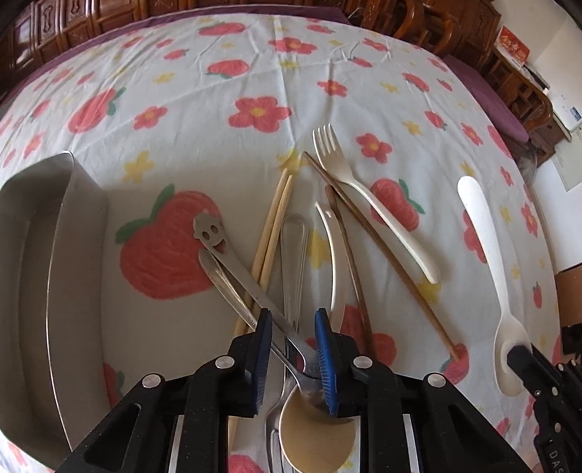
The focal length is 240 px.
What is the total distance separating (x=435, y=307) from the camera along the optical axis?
0.156 metres

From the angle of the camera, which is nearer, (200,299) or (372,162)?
(200,299)

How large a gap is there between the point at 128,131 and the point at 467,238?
335 millimetres

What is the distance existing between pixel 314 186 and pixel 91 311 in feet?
0.589

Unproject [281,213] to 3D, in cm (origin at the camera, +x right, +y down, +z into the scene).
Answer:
(-0.6, -1.6, 16.6)

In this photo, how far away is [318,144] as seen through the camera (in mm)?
191

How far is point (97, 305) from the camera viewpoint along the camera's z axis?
0.120 meters

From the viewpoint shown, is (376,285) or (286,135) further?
(286,135)

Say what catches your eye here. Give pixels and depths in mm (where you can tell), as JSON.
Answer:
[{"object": "cream ladle spoon", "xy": [314, 438], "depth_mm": 97}, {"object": "white fork", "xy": [370, 200], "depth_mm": 176}, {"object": "steel spoon", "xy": [235, 263], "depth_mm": 147}, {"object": "steel rectangular tray", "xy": [25, 287]}, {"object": "steel fork", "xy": [292, 247], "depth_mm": 158}, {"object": "flowered tablecloth", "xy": [255, 85], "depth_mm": 219}]

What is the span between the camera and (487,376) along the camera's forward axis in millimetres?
139

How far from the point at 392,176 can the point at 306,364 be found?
16.5cm

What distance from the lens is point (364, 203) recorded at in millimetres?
180

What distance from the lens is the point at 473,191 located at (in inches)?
3.93

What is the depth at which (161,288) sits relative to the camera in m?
0.136

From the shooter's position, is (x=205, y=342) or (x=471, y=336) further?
(x=471, y=336)

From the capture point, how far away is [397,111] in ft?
0.785

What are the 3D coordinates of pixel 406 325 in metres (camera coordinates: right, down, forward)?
(0.081, 0.061, 0.149)

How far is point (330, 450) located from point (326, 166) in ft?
0.634
